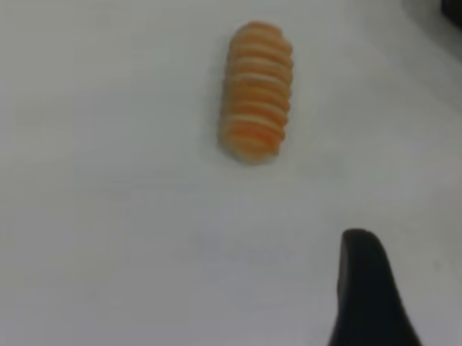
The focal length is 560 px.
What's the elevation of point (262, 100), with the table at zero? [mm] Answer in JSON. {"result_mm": 41}
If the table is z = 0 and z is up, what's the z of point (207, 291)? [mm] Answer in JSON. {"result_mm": 0}
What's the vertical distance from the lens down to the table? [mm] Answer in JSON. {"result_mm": 455}
